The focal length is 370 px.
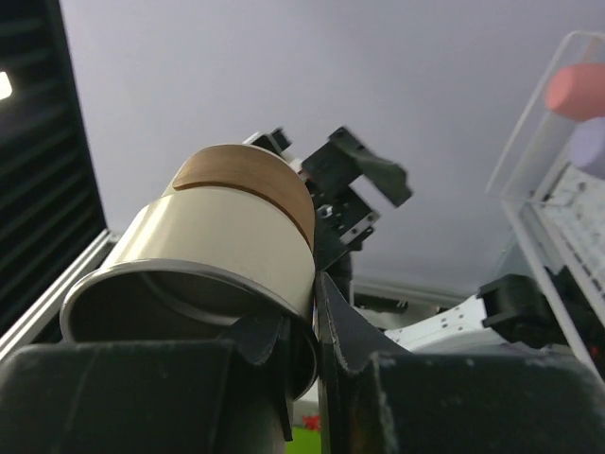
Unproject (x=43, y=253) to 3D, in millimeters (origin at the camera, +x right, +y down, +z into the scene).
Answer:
(-1640, 130, 2257)

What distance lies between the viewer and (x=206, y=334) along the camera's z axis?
0.156 metres

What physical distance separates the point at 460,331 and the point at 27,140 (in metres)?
2.420

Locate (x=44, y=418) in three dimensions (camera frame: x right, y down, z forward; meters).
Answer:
(-0.022, 0.015, 0.030)

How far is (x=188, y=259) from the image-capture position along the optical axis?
0.313 feet

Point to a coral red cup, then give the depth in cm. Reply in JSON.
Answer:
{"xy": [579, 87], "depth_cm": 41.8}

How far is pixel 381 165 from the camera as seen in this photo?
315 mm

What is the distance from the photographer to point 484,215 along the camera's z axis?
2.520 feet

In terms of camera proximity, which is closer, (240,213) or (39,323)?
(240,213)

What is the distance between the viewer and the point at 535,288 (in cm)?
50.3

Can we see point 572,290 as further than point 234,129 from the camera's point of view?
No

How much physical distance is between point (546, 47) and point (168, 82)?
639mm

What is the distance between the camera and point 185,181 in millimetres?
131

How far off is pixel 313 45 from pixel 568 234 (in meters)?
0.523

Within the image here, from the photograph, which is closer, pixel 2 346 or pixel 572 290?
pixel 572 290

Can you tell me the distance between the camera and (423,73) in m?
0.618

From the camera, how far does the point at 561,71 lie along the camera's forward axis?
1.454ft

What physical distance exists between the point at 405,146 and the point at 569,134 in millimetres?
279
